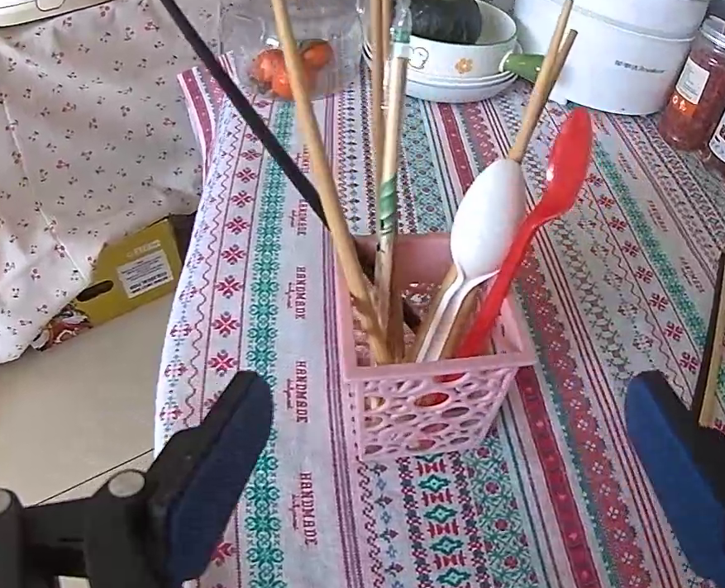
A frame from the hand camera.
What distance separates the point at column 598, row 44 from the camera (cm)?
~42.1 cm.
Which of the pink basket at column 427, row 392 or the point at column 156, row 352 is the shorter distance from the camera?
The pink basket at column 427, row 392.
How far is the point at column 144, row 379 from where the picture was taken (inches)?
~25.0 in.
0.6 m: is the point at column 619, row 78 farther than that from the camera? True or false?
False.
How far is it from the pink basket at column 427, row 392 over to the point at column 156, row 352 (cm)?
~55.1 cm.
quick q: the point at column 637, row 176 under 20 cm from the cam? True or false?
False.
